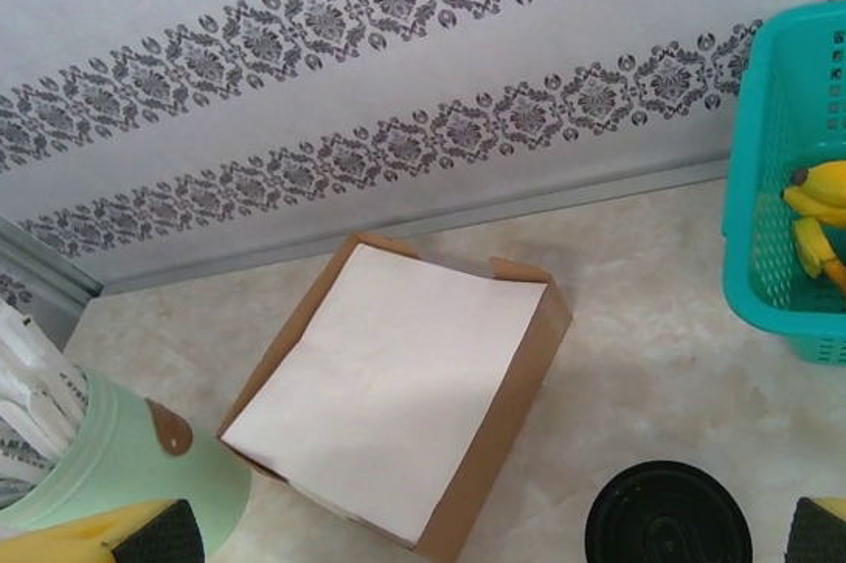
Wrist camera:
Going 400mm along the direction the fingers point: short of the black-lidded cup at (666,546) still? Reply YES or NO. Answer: NO.
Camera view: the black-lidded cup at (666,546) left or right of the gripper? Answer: Right.
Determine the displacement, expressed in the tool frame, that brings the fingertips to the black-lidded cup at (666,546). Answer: 9.9cm right, 20.5cm down and 18.1cm forward.
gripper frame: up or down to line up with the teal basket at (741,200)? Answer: Down.
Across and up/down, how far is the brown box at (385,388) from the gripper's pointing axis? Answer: 7.9cm left and 18.6cm down.
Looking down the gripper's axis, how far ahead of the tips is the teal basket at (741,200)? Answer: ~27.7cm.
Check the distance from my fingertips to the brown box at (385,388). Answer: ~37.3cm.
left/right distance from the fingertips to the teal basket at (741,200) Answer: 14.6cm right.
